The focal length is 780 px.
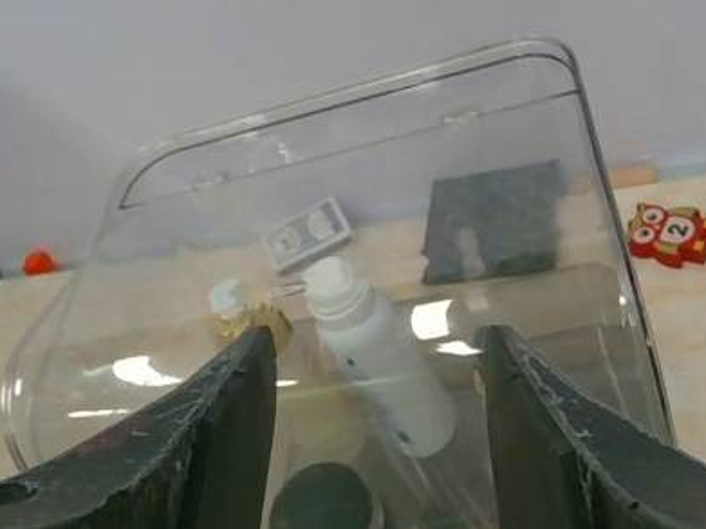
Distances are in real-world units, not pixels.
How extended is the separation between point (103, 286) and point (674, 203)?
1.682 feet

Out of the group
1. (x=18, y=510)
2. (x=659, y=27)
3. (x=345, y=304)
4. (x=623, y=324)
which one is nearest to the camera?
(x=18, y=510)

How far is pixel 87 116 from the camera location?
2.725ft

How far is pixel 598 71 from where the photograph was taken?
2.214 ft

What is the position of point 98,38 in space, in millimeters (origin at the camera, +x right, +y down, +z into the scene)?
(-242, -216, 751)

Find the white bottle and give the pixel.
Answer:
(381,352)

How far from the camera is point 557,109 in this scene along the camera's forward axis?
1.103 ft

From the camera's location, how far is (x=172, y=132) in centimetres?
82.6

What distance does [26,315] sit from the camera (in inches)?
37.80

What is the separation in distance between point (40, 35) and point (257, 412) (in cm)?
74.1

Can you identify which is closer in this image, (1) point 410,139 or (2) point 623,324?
(2) point 623,324

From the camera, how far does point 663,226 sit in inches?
25.67

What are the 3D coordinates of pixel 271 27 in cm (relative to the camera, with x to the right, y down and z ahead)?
(-7.3, -21.4, 70.5)

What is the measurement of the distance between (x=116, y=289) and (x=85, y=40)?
461mm

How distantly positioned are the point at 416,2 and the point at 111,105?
34.5 cm

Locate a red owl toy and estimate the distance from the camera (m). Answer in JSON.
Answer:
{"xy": [670, 233], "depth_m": 0.643}

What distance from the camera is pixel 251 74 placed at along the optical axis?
29.51 inches

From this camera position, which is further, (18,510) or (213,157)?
(213,157)

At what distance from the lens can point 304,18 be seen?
0.69m
